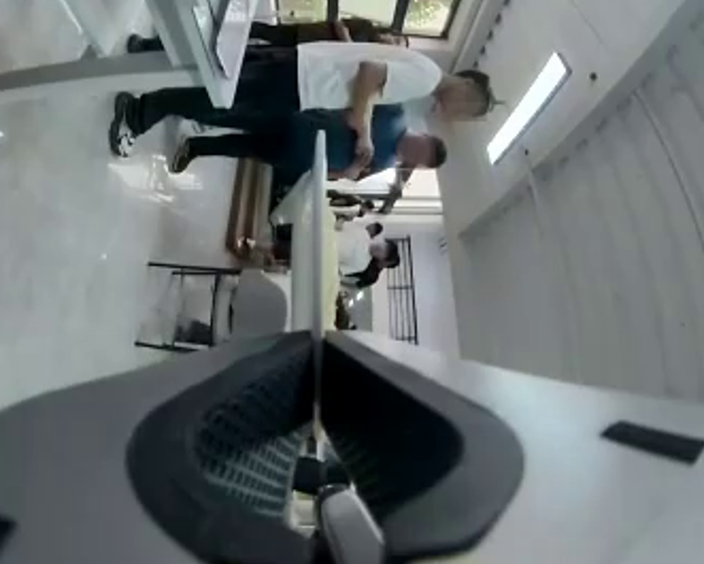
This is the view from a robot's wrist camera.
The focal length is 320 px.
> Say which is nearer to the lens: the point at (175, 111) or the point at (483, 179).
the point at (175, 111)
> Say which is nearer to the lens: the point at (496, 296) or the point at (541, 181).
the point at (541, 181)
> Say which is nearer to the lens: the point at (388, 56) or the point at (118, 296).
the point at (388, 56)
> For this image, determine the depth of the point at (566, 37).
5.7 feet
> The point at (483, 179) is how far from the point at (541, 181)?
2.8 feet
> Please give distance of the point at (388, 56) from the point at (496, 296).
9.4 feet
